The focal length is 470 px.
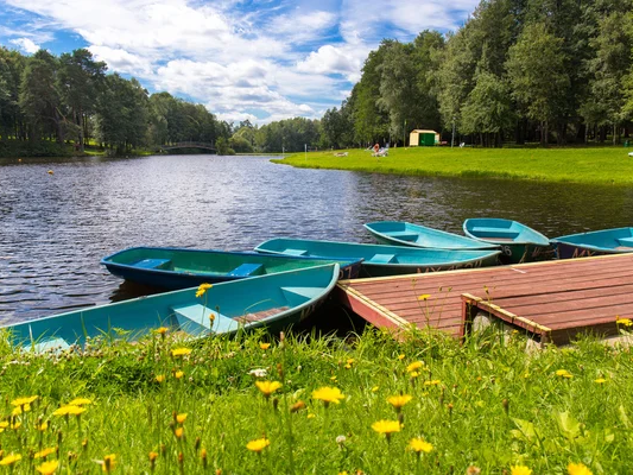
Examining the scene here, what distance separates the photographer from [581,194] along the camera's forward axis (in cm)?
2703

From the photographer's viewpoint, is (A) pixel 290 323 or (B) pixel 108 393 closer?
(B) pixel 108 393

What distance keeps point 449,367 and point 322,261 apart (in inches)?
229

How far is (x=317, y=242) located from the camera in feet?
40.1

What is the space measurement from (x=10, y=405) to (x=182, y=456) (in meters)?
2.75

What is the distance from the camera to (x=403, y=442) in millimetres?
2280

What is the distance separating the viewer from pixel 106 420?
9.62 feet

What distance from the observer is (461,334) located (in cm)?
542

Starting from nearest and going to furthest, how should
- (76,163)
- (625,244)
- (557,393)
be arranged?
1. (557,393)
2. (625,244)
3. (76,163)

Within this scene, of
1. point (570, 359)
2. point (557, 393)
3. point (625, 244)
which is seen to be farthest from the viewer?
point (625, 244)

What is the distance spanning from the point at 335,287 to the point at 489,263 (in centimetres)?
380

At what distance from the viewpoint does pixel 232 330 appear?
19.8 ft

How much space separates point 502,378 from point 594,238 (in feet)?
37.2

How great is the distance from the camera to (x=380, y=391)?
3383mm

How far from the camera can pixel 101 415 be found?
9.87 feet

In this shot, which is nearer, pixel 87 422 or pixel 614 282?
pixel 87 422

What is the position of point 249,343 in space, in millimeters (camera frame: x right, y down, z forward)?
(-713, 1137, 5007)

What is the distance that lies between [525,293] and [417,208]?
18397 millimetres

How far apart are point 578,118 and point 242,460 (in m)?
64.4

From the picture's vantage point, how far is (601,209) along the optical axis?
2173 cm

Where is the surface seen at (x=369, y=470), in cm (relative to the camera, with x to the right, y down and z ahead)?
(23, 103, 207)

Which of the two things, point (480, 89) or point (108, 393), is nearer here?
point (108, 393)

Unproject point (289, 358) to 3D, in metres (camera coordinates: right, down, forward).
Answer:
(-0.27, 1.18, 4.58)
